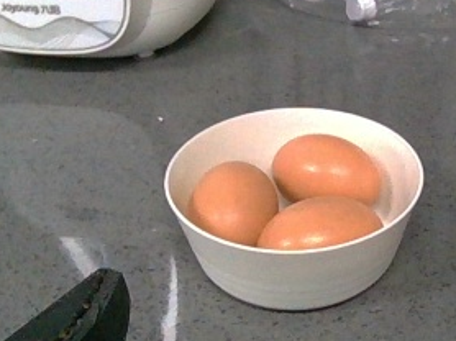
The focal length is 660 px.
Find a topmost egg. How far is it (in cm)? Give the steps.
Position in the image: (317, 164)
Edges: (272, 165), (377, 170)
Size in the image = √((377 − 272)² + (170 − 165)²) = 105 px
True size ≈ 5.4 cm
Distance from the camera = focal length × true size / size in the image = 660 × 5.4 / 105 = 33.9 cm
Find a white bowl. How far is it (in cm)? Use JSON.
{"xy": [328, 276], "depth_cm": 27.0}
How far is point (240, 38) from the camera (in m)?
0.563
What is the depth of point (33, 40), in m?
0.480
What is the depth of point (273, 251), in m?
0.256
